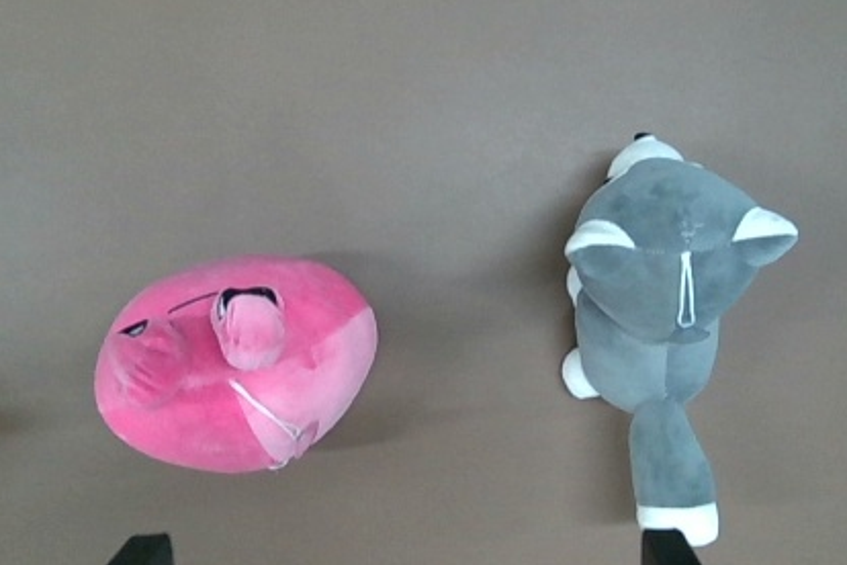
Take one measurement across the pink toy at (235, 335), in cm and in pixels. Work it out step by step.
Real size ≈ 14.2 cm
Endpoints: (235, 258), (235, 471)
Size in pixels = 471 − 258 = 213 px
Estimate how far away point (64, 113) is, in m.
0.611
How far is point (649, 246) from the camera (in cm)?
47.3
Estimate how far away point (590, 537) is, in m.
0.634
